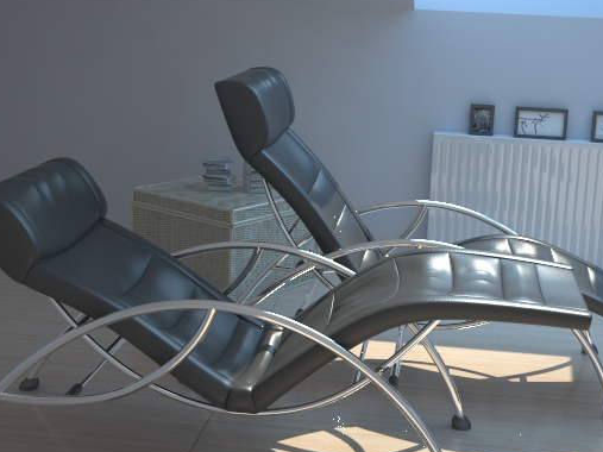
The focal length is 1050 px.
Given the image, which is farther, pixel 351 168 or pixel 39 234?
pixel 351 168

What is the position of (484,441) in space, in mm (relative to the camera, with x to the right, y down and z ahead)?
(680, 799, 3928)

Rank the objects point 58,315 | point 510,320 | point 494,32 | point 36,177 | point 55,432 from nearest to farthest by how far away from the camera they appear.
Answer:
1. point 510,320
2. point 36,177
3. point 55,432
4. point 58,315
5. point 494,32

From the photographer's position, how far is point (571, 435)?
13.1 ft

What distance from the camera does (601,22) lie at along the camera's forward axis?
234 inches

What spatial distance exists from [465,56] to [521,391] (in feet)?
7.83

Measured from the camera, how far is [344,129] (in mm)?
6304

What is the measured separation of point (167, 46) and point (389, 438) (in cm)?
326

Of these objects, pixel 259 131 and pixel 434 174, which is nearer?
pixel 259 131

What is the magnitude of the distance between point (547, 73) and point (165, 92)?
2284 mm

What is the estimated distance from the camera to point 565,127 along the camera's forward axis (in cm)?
606

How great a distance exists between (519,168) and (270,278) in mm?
1627

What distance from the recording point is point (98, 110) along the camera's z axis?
650 centimetres

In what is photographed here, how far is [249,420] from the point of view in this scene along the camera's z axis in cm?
405

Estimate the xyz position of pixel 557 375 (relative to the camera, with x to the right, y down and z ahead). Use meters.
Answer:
(1.12, 0.65, 4.61)

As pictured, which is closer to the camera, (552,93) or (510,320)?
(510,320)

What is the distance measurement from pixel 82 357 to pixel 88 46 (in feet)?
8.09

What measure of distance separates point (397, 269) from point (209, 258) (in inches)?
72.4

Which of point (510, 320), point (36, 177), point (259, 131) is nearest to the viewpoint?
point (510, 320)

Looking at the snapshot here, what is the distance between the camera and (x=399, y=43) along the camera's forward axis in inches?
242

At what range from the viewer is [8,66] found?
652 centimetres

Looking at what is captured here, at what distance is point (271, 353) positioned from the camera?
12.5ft

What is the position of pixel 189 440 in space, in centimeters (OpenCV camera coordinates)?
(-40, 77, 386)
